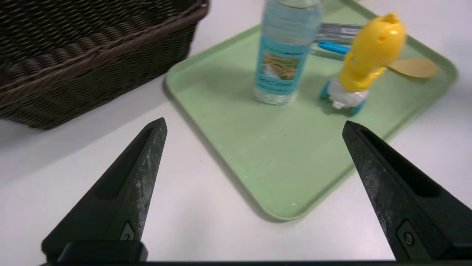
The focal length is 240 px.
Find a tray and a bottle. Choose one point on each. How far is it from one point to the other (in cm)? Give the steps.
Tray: at (277, 143), depth ≈ 30.2 cm
Bottle: at (292, 16), depth ≈ 22.1 cm
Gap across the image ≈ 12.2 cm
Depth gap = 30.2 − 22.1 = 8.1 cm
Total distance = √(gap across the image² + depth gap²) = √(12.2² + 8.1²) = 14.6 cm
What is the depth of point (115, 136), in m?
0.305
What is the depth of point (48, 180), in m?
0.275
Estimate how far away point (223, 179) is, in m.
0.280
